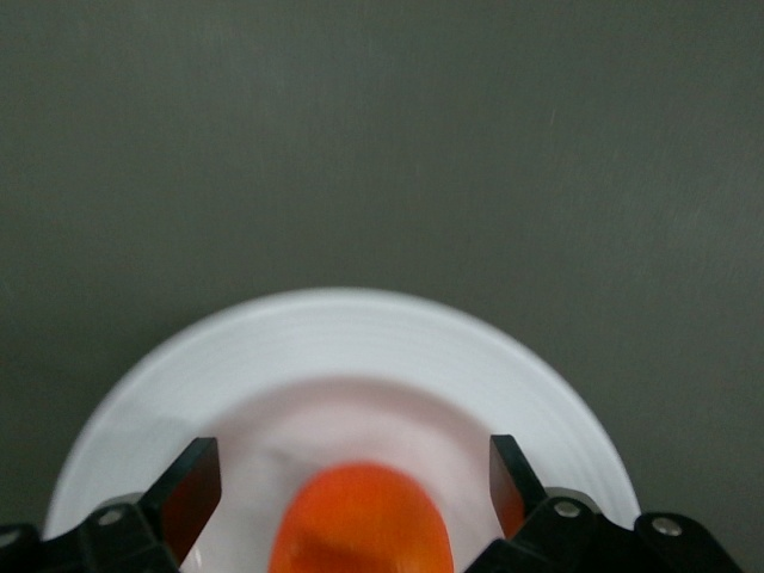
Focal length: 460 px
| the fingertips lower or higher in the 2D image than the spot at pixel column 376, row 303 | lower |
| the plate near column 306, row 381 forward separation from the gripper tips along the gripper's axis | 0.013 m |
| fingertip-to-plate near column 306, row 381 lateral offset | 0.020 m left |
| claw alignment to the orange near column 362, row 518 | 0.003 m right / 0.013 m down |
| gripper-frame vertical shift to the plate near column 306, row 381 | 0.027 m up |
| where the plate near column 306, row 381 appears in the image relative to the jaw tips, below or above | above |
